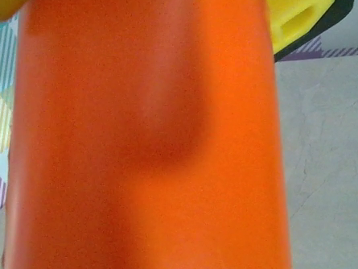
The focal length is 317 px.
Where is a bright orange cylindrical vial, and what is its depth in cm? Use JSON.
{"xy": [151, 173], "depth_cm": 4.8}
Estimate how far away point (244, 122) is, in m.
0.052
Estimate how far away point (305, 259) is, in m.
0.294
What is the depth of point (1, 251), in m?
0.470
